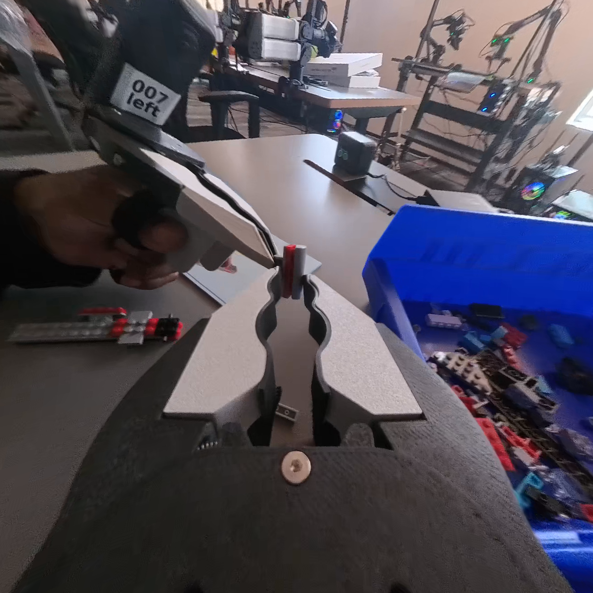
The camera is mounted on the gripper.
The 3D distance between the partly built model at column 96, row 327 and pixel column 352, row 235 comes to 12.2 inches.
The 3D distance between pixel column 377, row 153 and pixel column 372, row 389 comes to 74.6 inches.
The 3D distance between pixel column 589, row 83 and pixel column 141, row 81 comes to 155.7 inches.
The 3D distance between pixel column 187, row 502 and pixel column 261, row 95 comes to 67.2 inches.
